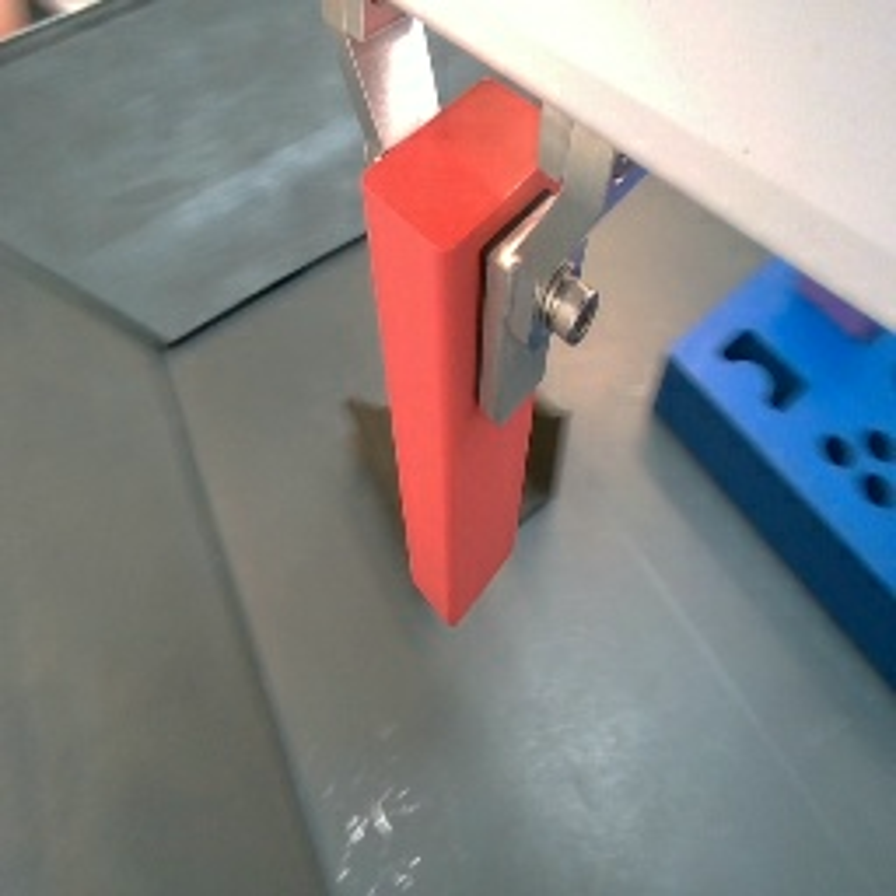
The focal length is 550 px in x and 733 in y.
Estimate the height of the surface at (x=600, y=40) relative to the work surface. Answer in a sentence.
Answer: Its height is 31.0 cm.
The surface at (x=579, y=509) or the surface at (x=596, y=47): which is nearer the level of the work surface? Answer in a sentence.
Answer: It's the surface at (x=579, y=509).
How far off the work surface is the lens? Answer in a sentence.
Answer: The camera is at 34.8 cm.
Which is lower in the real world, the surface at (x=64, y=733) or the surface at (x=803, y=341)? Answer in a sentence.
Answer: The surface at (x=803, y=341) is lower.
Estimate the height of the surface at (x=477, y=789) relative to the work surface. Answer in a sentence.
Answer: It's 0.0 cm up.
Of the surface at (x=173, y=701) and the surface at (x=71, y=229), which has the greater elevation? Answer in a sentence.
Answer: The surface at (x=71, y=229) is higher.
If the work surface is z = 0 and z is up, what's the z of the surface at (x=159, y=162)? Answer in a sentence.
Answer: It's 8.0 cm up.
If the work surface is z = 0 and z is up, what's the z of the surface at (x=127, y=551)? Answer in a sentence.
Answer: It's 5.0 cm up.
